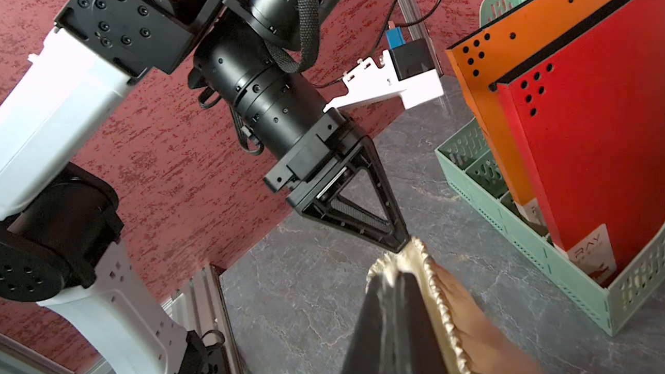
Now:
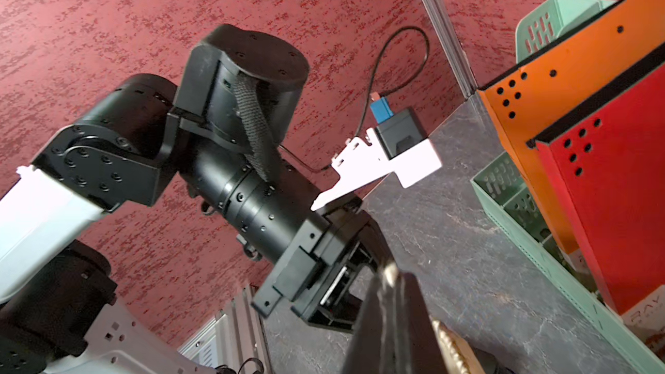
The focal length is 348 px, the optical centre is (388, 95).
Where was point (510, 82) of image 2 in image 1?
[475, 42]
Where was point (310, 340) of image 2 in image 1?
[274, 309]
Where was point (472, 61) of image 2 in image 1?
[438, 48]
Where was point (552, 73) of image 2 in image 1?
[512, 35]
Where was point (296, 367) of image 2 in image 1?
[259, 336]
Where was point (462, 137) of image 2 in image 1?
[427, 118]
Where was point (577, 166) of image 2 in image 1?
[532, 106]
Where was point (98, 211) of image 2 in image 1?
moved
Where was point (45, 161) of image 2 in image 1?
moved
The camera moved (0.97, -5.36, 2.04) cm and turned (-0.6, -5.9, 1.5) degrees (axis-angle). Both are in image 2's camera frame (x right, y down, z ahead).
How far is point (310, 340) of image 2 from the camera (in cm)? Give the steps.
Match in image 1: (274, 309)
Lens distortion: small, but non-square pixels can throw off triangulation
Estimated depth: about 62.1 cm
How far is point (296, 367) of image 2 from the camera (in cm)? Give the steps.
Match in image 1: (259, 336)
Lens distortion: small, but non-square pixels can throw off triangulation
Estimated depth: about 59.6 cm
